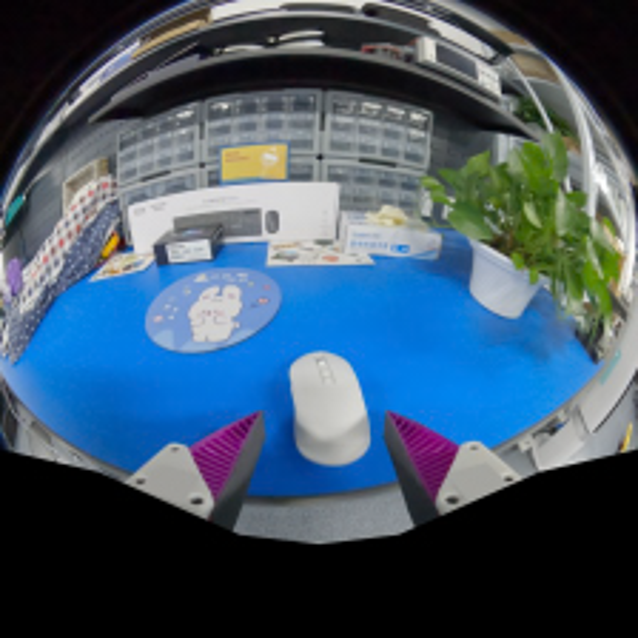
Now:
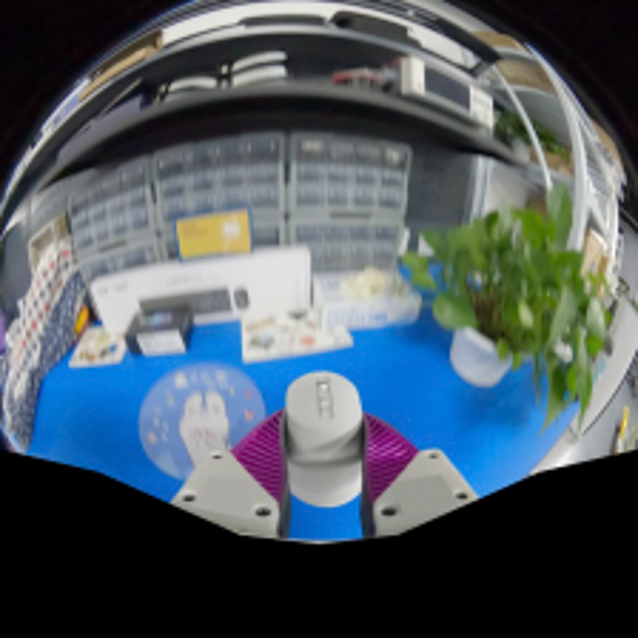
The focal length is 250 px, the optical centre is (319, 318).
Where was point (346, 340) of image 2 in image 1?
[368, 261]
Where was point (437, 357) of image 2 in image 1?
[457, 287]
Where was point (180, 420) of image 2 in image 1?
[192, 304]
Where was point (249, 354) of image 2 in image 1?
[272, 262]
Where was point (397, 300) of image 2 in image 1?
[419, 233]
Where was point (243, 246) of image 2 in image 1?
[279, 173]
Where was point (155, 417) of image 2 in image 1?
[167, 303]
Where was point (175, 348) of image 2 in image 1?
[201, 256]
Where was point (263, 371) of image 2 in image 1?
[284, 273]
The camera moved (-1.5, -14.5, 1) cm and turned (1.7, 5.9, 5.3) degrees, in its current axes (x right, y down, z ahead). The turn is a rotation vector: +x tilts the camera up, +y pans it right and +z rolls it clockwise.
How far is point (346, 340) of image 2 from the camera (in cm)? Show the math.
In image 1: (368, 261)
Lens distortion: small
Corrected for the turn = (368, 261) rotated by (-1.7, -5.9, -5.3) degrees = (337, 266)
Shift in y = 266 − 340 = -74 px
Pixels from centre = 266 − 318 = -52 px
Depth = (focal length × move down − pixels from centre × move ahead) ÷ shift = (250 × (-14.5) − (-52) × 1) ÷ (-74) = (-3625 − (-52)) ÷ (-74) = -3573 ÷ (-74) = 48.3 cm
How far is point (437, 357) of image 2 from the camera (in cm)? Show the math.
In image 1: (457, 287)
Lens distortion: too large to triangulate
Estimated depth ≈ 44.4 cm
